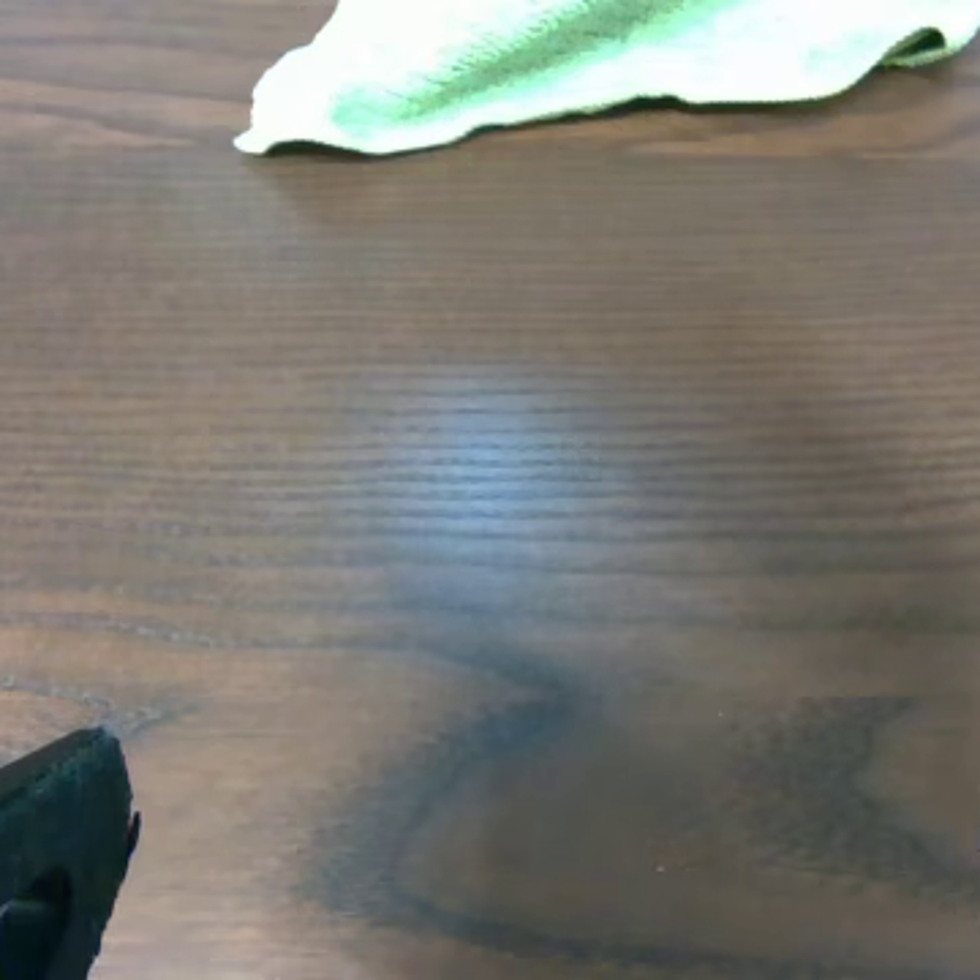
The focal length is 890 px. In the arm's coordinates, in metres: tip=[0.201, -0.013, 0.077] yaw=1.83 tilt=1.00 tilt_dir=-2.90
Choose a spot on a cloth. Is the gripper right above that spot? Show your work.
Cloth: at (423, 69)
Where the gripper would land: (536, 914)
Gap right in the picture ≈ -0.038 m
Gap up in the picture ≈ 0.235 m
Picture right, in the arm's axes = (cos(yaw), sin(yaw)) = (cos(1.83), sin(1.83)) = (-0.256, 0.967)
Picture up, in the arm's axes = (-sin(yaw), cos(yaw)) = (-0.967, -0.256)
Move = gap right * picture right + gap up * picture up = -0.038 * (-0.256, 0.967) + 0.235 * (-0.967, -0.256) = (-0.218, -0.097) m
Target = tip + move = (0.201, -0.013) + (-0.218, -0.097) = (-0.017, -0.110) m
Length of the move = sqrt((-0.218)^2 + (-0.097)^2) = 0.239 m
Lined up (within 0.02 m)? 0.239 >= 0.02, so no
